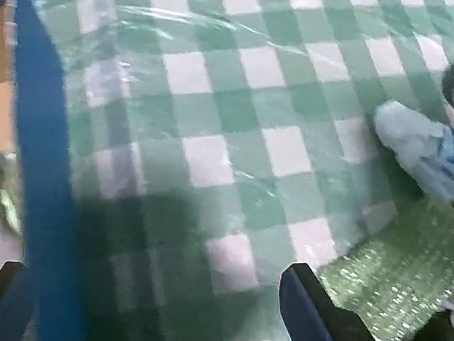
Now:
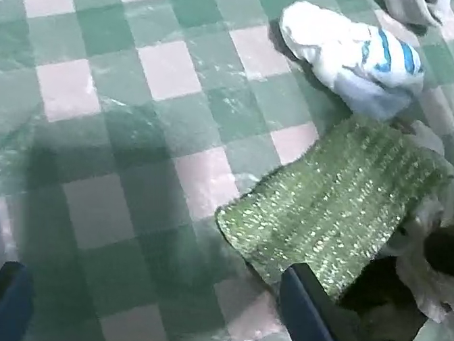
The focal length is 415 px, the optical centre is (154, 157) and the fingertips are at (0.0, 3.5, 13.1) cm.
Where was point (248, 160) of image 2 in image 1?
[344, 229]
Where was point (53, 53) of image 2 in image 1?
[194, 127]
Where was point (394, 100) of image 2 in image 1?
out of view
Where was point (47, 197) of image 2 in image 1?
[191, 250]
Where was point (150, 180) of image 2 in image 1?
[271, 241]
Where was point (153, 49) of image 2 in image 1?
[274, 131]
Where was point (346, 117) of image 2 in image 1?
[420, 198]
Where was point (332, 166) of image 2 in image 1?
[409, 237]
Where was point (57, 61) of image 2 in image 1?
[198, 135]
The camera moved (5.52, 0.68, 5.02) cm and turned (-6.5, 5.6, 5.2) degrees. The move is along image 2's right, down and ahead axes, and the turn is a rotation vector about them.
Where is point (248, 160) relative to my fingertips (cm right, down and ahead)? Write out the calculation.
Same point in image 1: (344, 229)
Lens distortion: too large to triangulate
Depth ≈ 22.6 cm
Right of the camera = (x − centre x) × depth ÷ focal length = (248 − 154) × 22.6 ÷ 415 = 5.1 cm
Down from the camera = (y − centre y) × depth ÷ focal length = (160 − 157) × 22.6 ÷ 415 = 0.2 cm
From the fingertips = (right, down, depth) − fingertips = (5.1, 0.2, 22.6) − (0.0, 3.5, 13.1) = (5.1, -3.3, 9.5) cm
Between the fingers? no
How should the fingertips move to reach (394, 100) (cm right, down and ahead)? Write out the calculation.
Same point in image 1: out of view, so can't triangulate
Depth ≈ 20.7 cm
Right of the camera ≈ 13.7 cm
Down from the camera ≈ -3.3 cm
From the fingertips = (right, down, depth) − fingertips = (13.7, -3.3, 20.7) − (0.0, 3.5, 13.1) = (13.7, -6.8, 7.6) cm
Between the fingers? no
